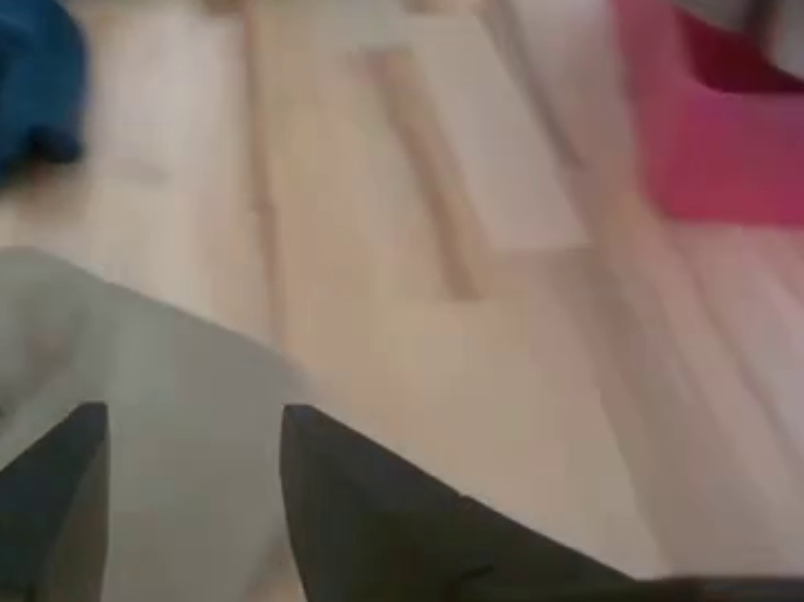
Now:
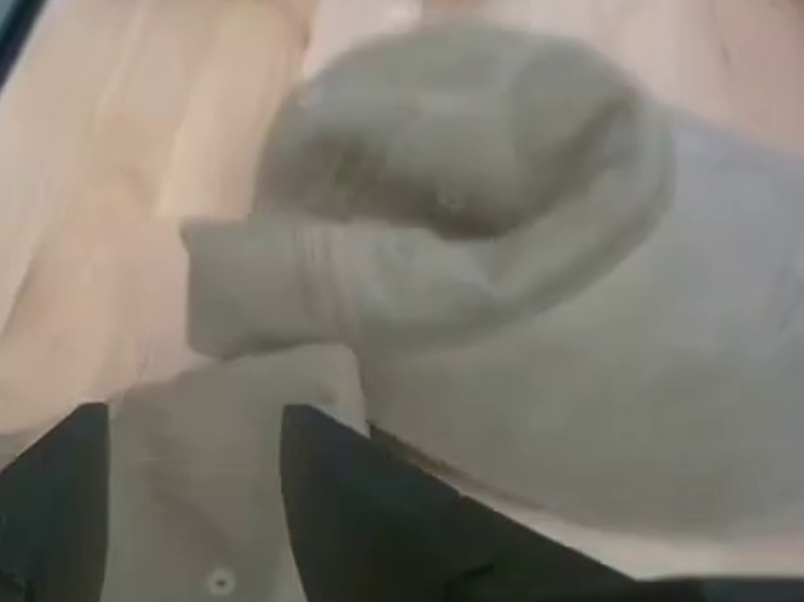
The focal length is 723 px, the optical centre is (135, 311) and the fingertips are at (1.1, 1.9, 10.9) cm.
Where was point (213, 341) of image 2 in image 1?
out of view
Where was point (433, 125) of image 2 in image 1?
out of view
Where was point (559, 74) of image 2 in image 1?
[54, 291]
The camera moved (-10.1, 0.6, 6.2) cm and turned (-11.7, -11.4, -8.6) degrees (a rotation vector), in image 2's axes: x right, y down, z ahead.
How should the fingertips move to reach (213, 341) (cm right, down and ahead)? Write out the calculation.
Match in image 1: out of view, so can't triangulate
Depth by eye ≈ 22.1 cm
Right of the camera = (x - centre x) * depth / focal length = (213 - 135) * 22.1 / 723 = 2.4 cm
Down from the camera = (y - centre y) * depth / focal length = (341 - 311) * 22.1 / 723 = 0.9 cm
Offset = (right, down, depth) - fingertips = (2.4, 0.9, 22.1) - (1.1, 1.9, 10.9) = (1.3, -1.0, 11.2) cm
Would the fingertips close on that exact spot? no
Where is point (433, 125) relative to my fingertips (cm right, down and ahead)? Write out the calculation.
Match in image 1: out of view, so can't triangulate
Depth by eye ≈ 22.6 cm
Right of the camera = (x - centre x) * depth / focal length = (433 - 135) * 22.6 / 723 = 9.3 cm
Down from the camera = (y - centre y) * depth / focal length = (125 - 311) * 22.6 / 723 = -5.8 cm
Offset = (right, down, depth) - fingertips = (9.3, -5.8, 22.6) - (1.1, 1.9, 10.9) = (8.2, -7.7, 11.7) cm
Would the fingertips close on that exact spot? no
